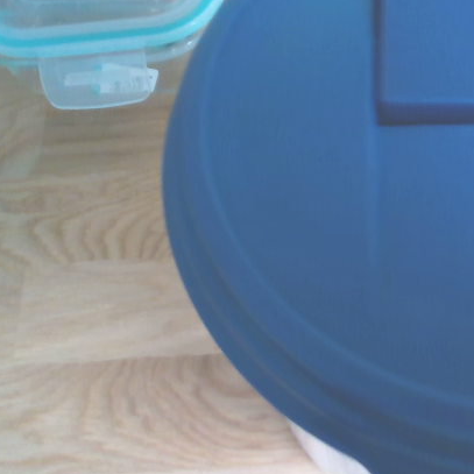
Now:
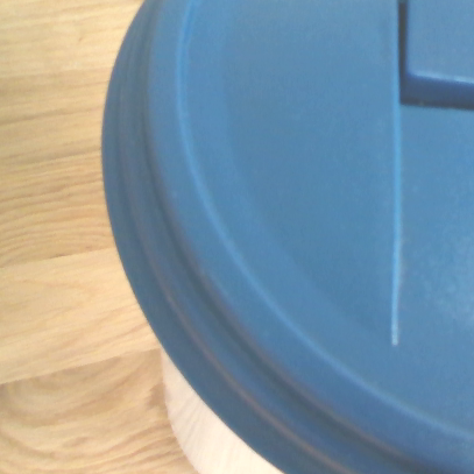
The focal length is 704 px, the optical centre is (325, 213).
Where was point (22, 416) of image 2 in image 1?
[219, 385]
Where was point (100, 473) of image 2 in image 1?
[275, 449]
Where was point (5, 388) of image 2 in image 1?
[209, 358]
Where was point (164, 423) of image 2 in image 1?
hidden
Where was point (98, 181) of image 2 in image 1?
hidden
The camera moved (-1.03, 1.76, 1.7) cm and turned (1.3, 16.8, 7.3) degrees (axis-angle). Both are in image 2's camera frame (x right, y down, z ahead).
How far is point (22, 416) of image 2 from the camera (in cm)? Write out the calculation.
In image 1: (219, 385)
Lens distortion: small
With the camera's turn undone = (219, 385) rotated by (-1.3, -16.8, -7.3) degrees = (18, 446)
Parallax in y = 446 − 416 = 30 px
Pixels from centre = 446 − 213 = 233 px
Depth = (focal length × move down − pixels from centre × move ahead) / parallax = (704 × 1.76 − 233 × 1.7) / 30 = (1239.04 − 396.1) / 30 = 842.94 / 30 = 28.1 cm
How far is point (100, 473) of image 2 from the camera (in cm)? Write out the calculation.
In image 1: (275, 449)
Lens distortion: small
With the camera's turn undone = (275, 449) rotated by (-1.3, -16.8, -7.3) degrees = (91, 500)
Parallax in y = 500 − 473 = 27 px
Pixels from centre = 500 − 213 = 287 px
Depth = (focal length × move down − pixels from centre × move ahead) / parallax = (704 × 1.76 − 287 × 1.7) / 27 = (1239.04 − 487.9) / 27 = 751.14 / 27 = 27.8 cm
